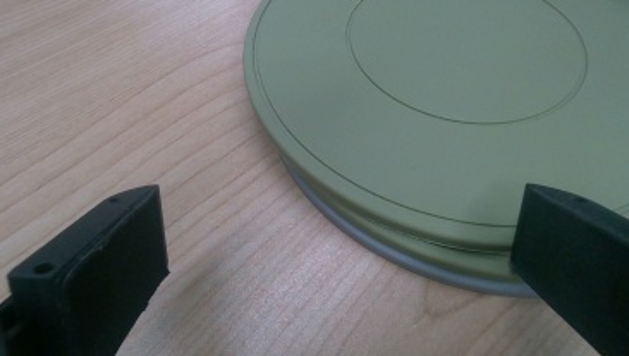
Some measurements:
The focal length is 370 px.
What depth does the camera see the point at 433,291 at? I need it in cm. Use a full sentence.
From the lens, the point at 433,291 is about 11 centimeters away.
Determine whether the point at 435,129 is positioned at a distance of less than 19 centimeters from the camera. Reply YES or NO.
YES
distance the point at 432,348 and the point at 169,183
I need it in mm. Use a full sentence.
Measured point to point, the point at 432,348 and the point at 169,183 are 95 millimeters apart.
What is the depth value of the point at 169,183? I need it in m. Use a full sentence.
The camera is separated from the point at 169,183 by 0.12 meters.
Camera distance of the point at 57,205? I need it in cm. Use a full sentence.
The point at 57,205 is at a depth of 12 centimeters.
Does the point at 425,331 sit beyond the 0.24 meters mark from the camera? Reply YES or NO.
NO
